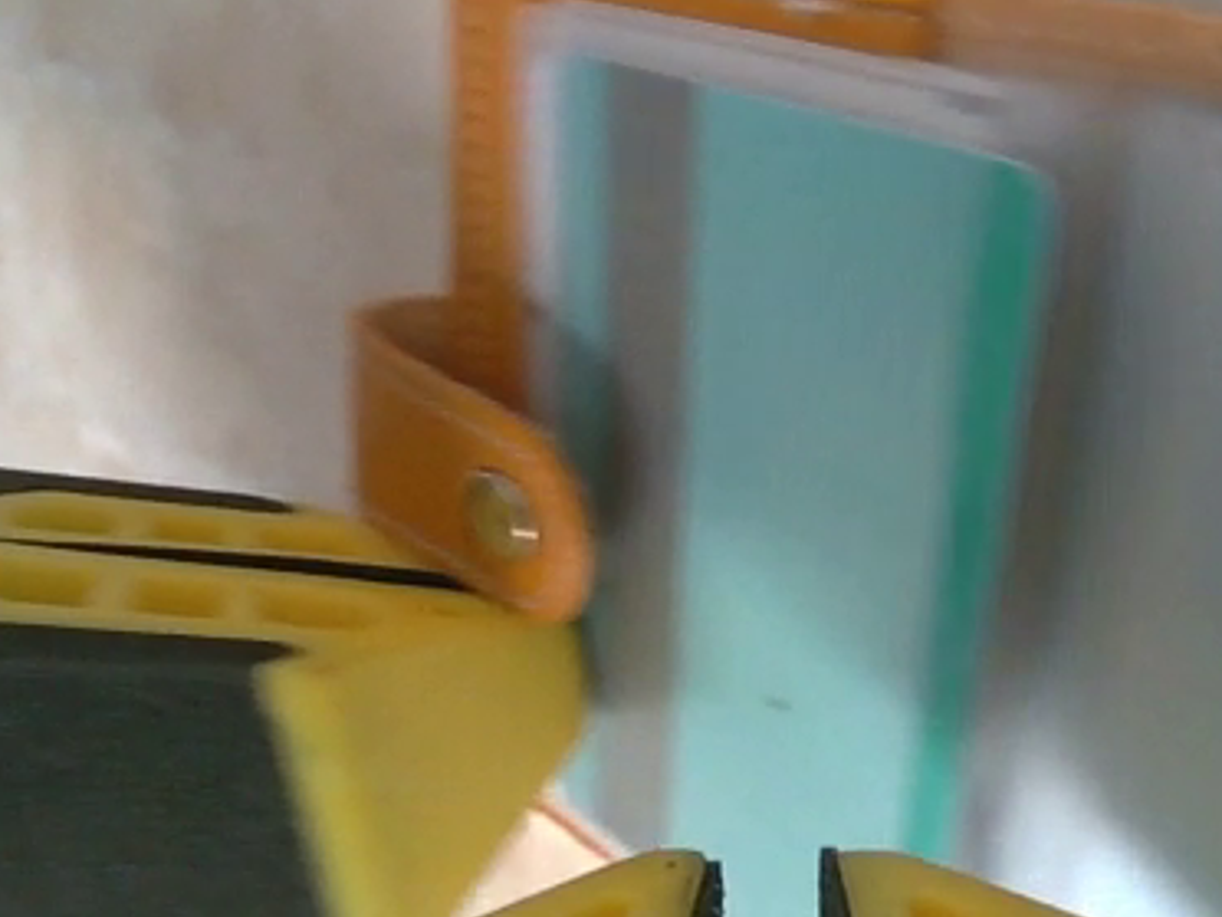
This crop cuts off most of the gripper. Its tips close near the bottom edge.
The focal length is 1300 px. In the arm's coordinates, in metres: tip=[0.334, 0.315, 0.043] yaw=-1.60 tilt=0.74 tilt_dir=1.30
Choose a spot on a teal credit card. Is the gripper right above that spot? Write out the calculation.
Teal credit card: pixel (816, 478)
Spot straight below the gripper: (938, 792)
Gap right in the picture: about -0.013 m
Gap up in the picture: about 0.025 m
Picture right, in the arm's axes = (cos(yaw), sin(yaw)) = (cos(-1.60), sin(-1.60)) = (-0.029, -1.000)
Picture up, in the arm's axes = (-sin(yaw), cos(yaw)) = (1.000, -0.029)
Move = gap right * picture right + gap up * picture up = -0.013 * (-0.029, -1.000) + 0.025 * (1.000, -0.029) = (0.025, 0.012) m
Goal = tip + move = (0.334, 0.315) + (0.025, 0.012) = (0.359, 0.327) m
Distance to move = sqrt(0.025^2 + 0.012^2) = 0.028 m
Lined up (within 0.02 m)? 0.028 >= 0.02, so no
